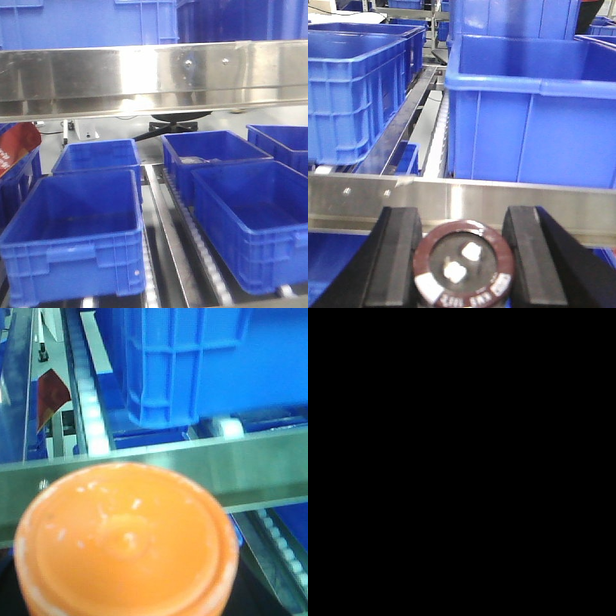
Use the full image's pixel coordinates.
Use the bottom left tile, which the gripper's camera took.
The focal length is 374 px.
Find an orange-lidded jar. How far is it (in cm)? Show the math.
Location: (125, 542)
Endpoints: (15, 566), (237, 566)
Size in the image = 237 - 15 = 222 px
Actual size: about 4.8 cm
Depth = focal length * actual size / size in the image = 374 * 4.8 / 222 = 8.1 cm
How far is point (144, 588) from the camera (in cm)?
7.6
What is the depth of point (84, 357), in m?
0.580
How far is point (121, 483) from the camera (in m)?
0.096
